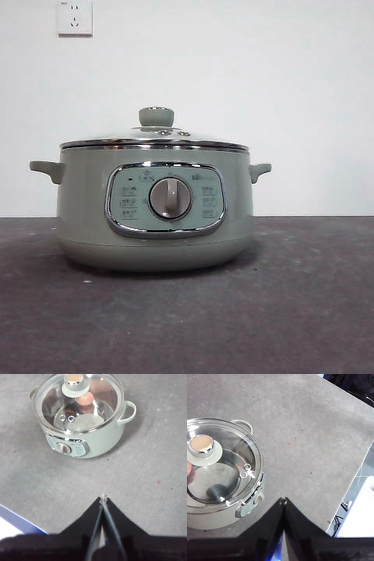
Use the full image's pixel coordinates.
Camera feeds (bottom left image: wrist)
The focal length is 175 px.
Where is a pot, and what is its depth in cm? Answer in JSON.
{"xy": [82, 432], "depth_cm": 41.2}
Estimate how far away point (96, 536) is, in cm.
9.5
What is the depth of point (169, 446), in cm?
52.8
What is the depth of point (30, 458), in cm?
54.7
